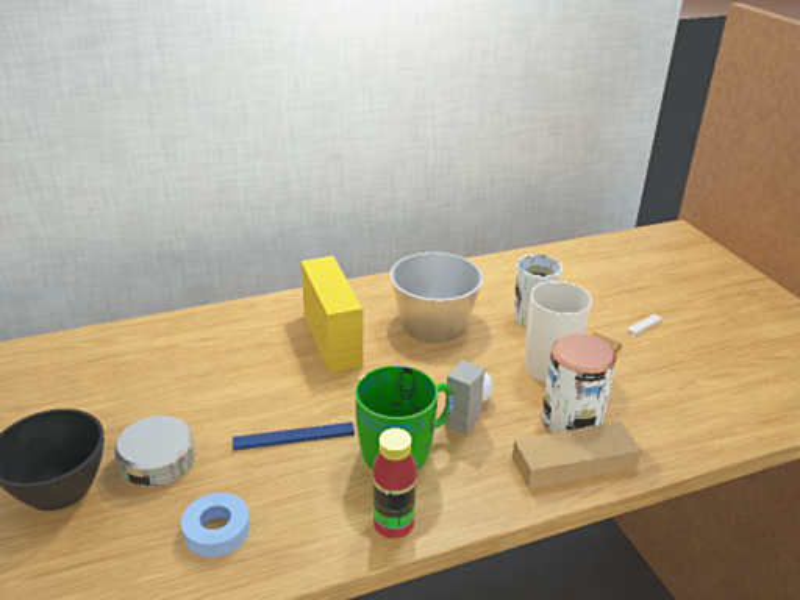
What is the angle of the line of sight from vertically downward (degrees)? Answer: 57°
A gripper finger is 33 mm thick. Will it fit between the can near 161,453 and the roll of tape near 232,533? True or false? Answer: true
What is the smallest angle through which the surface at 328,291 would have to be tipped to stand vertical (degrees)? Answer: 90°
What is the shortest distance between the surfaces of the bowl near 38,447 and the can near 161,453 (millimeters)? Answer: 13 mm
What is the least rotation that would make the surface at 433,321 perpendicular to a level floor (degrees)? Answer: 13°
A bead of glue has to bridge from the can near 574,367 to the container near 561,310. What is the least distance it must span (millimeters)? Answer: 32 mm
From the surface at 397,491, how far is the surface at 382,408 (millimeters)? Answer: 167 mm
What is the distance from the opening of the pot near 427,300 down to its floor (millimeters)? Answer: 77 mm
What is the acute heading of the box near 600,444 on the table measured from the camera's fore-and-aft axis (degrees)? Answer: 75°
